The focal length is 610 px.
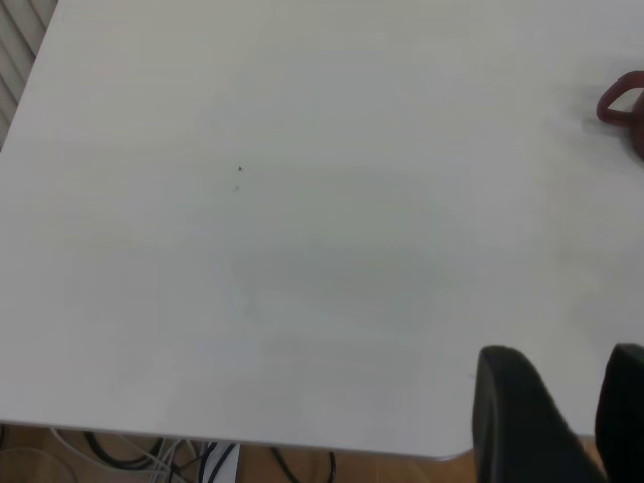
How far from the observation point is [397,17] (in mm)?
652

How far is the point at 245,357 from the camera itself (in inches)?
19.01

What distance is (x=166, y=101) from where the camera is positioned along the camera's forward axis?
0.597 m

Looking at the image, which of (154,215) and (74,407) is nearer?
(74,407)

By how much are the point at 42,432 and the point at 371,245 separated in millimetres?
1183

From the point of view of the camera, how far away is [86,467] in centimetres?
135.8

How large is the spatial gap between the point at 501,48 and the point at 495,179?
0.161 m

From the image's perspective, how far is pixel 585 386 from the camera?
1.561ft

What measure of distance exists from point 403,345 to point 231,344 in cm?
13.5

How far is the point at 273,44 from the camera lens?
633mm

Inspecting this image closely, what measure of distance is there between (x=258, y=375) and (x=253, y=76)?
302 mm

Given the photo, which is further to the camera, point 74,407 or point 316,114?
point 316,114

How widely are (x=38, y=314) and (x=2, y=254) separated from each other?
0.068m

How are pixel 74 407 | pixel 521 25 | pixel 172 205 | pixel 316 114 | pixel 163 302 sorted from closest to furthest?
1. pixel 74 407
2. pixel 163 302
3. pixel 172 205
4. pixel 316 114
5. pixel 521 25

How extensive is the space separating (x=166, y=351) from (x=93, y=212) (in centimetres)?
14.7

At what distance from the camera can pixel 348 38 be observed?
638 millimetres

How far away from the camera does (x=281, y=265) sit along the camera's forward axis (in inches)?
20.44

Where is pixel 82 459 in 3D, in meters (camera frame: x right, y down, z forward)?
(-0.542, 0.464, 1.369)

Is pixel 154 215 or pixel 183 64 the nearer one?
pixel 154 215

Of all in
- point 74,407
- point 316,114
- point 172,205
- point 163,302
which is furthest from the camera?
point 316,114

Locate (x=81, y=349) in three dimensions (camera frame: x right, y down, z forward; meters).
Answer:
(-0.193, 0.079, 0.484)

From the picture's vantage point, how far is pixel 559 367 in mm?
483

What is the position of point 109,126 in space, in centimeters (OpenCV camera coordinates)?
(-20.6, -11.5, 58.3)
